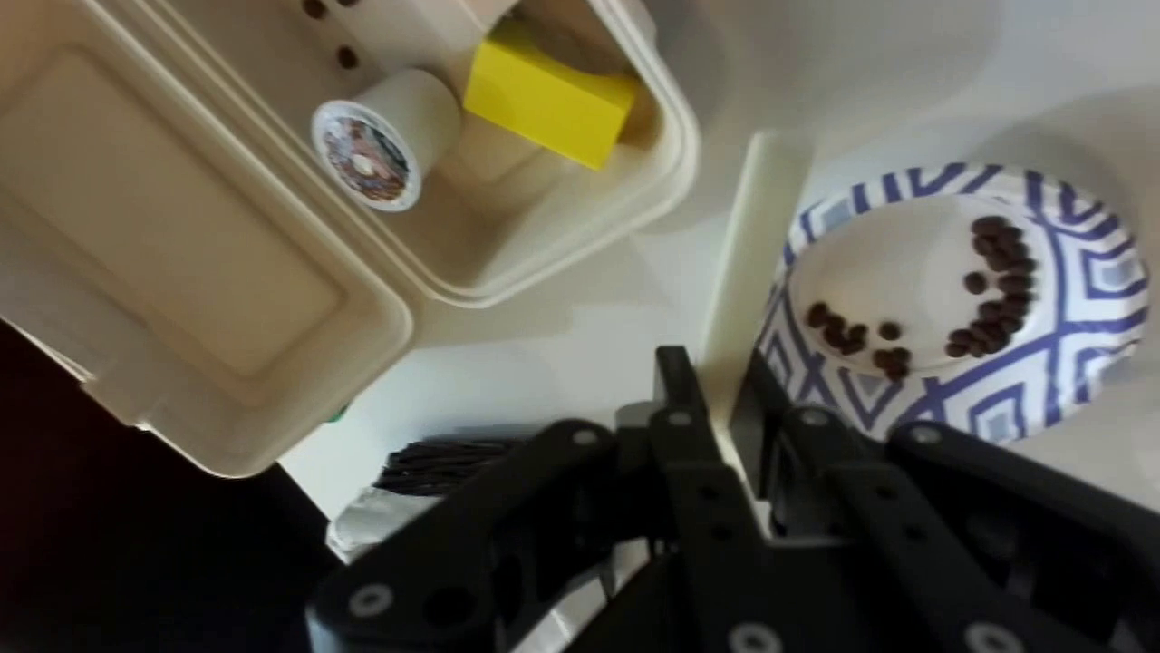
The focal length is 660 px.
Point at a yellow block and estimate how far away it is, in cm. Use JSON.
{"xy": [562, 105], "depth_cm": 25.1}
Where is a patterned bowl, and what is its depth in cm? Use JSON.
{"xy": [888, 264], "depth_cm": 29.4}
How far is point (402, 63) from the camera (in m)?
0.291
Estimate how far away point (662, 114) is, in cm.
25.4
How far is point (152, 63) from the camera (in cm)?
26.9
